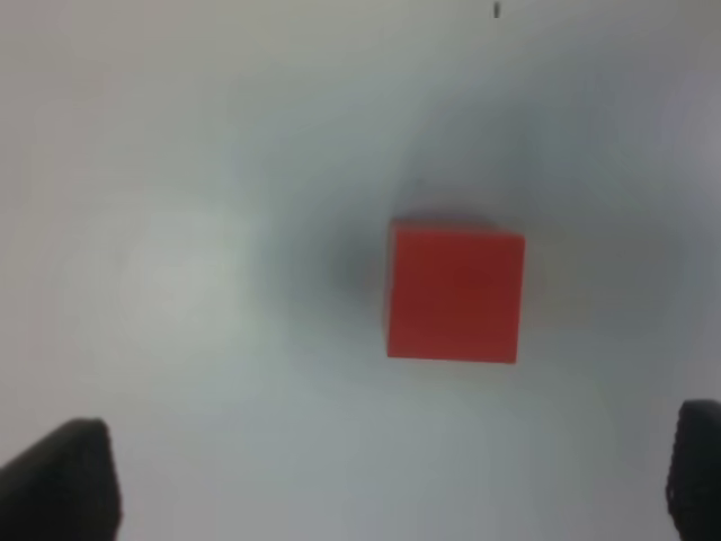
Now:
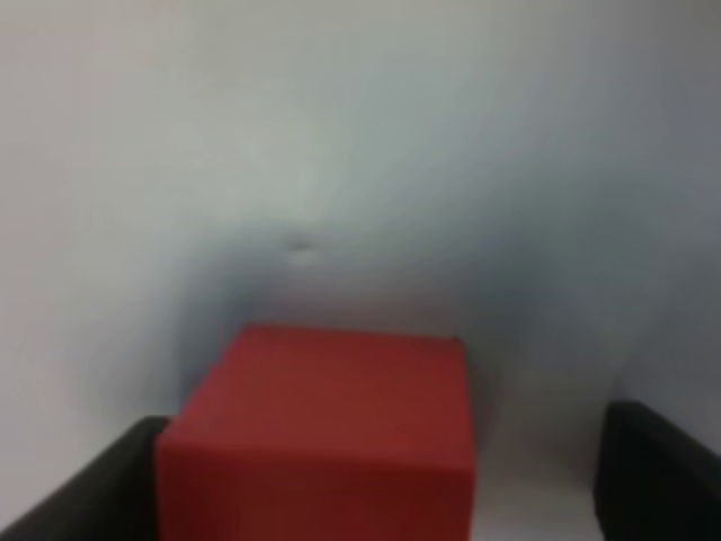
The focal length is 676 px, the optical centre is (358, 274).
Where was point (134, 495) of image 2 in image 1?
on the gripper
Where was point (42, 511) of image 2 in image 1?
on the gripper
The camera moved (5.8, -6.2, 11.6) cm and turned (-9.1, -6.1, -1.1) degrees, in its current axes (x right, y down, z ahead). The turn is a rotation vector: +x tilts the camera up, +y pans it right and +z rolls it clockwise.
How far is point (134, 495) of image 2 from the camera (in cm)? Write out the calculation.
In image 1: it moves with the camera, so can't triangulate
Depth by eye: about 9.7 cm
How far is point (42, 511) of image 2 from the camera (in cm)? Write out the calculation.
In image 1: it moves with the camera, so can't triangulate
Depth by eye: about 8.7 cm
